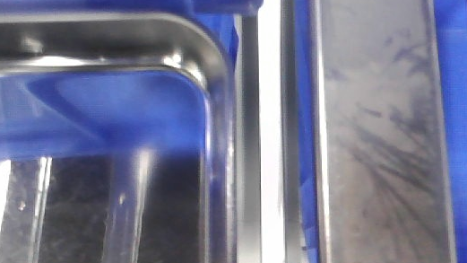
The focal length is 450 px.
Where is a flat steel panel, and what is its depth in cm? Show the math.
Pixel: (385, 200)
Edge pixels: (320, 195), (447, 183)
Size in pixels = √((447 − 320)² + (195 − 183)²) = 128 px
Physical size ≈ 3.5 cm
Depth = focal length × physical size / size in pixels = 450 × 3.5 / 128 = 12.3 cm
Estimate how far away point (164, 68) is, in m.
0.14
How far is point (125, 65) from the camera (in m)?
0.14
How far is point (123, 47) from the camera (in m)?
0.14
